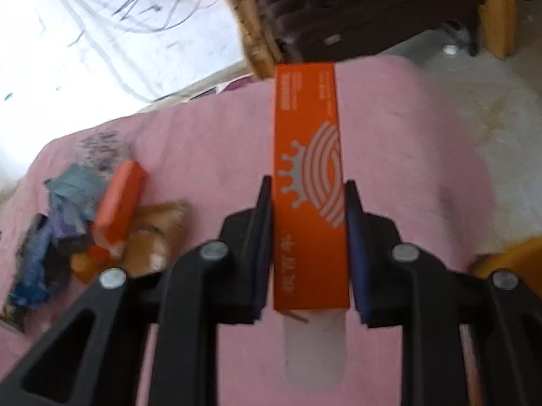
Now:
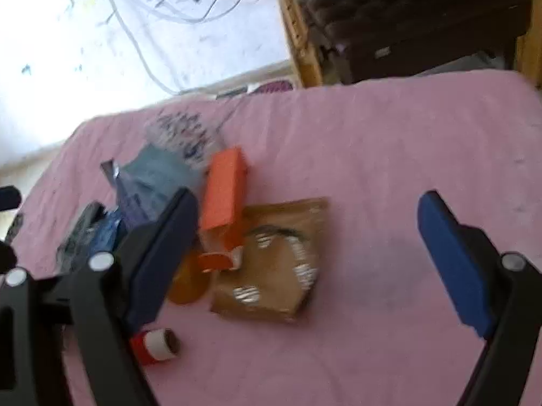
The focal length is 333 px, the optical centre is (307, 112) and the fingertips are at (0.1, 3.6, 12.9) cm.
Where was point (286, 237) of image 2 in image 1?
[153, 232]
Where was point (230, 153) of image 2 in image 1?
[125, 165]
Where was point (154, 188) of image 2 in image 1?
[69, 199]
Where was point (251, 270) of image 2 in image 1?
[129, 258]
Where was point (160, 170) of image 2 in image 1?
[75, 184]
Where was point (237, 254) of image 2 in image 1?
[117, 246]
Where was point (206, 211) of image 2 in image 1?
[100, 215]
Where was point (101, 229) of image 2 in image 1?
[40, 235]
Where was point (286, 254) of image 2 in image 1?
[150, 246]
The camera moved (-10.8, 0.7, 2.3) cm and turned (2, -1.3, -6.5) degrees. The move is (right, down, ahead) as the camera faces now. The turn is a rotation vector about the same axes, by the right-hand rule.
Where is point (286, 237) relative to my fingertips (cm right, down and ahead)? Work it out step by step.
Match in image 1: (153, 232)
Lens distortion: too large to triangulate
Depth ≈ 19.3 cm
Right of the camera ≈ -1.3 cm
Down from the camera ≈ 7.7 cm
Offset = (right, down, depth) - fingertips = (-1.3, 7.7, 19.3) - (0.1, 3.6, 12.9) = (-1.4, 4.1, 6.4) cm
Between the fingers? no
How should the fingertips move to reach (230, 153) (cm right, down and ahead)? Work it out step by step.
Match in image 1: (125, 165)
Lens distortion: too large to triangulate
Depth ≈ 25.5 cm
Right of the camera ≈ -6.1 cm
Down from the camera ≈ 3.3 cm
Offset = (right, down, depth) - fingertips = (-6.1, 3.3, 25.5) - (0.1, 3.6, 12.9) = (-6.2, -0.3, 12.6) cm
Between the fingers? no
